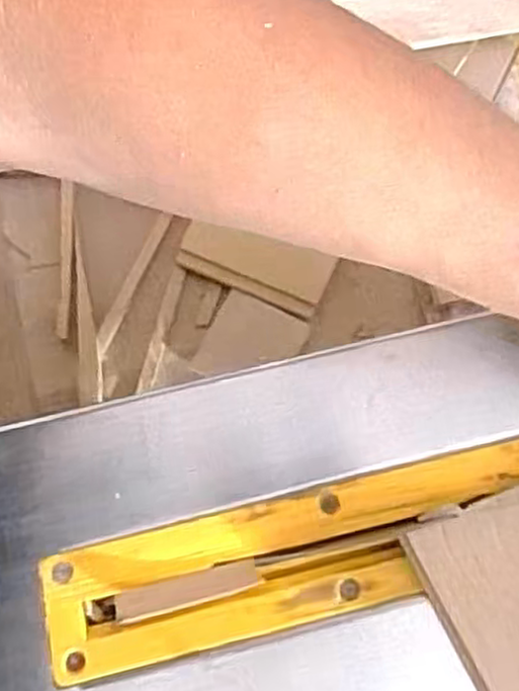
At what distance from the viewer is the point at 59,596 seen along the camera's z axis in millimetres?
311

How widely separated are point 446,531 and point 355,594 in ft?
0.15

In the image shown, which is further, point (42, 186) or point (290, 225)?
point (42, 186)

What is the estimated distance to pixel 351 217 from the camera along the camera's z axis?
212mm

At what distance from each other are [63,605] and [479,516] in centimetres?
17.2

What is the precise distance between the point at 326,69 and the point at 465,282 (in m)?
0.09

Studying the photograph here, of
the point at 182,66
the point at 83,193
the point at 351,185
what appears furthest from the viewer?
the point at 83,193

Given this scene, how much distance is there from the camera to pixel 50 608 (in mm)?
311

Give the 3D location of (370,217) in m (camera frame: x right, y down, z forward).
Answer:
(0.034, -0.039, 0.213)

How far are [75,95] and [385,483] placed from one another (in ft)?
0.67

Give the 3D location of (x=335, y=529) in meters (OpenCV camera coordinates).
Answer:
(0.032, 0.075, 0.309)

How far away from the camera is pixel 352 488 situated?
310 mm

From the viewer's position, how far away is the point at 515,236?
0.22m

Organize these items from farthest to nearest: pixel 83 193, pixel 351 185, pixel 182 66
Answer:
pixel 83 193, pixel 351 185, pixel 182 66

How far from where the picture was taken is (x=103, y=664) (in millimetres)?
307

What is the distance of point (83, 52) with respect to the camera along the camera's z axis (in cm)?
17.5

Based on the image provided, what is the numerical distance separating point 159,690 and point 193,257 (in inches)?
14.46

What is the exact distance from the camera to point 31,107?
0.19m

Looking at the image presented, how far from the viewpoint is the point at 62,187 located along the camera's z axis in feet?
2.09

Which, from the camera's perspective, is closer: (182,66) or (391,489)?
(182,66)

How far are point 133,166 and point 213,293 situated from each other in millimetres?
407

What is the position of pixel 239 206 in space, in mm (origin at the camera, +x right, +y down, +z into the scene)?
(-6, -43, 215)
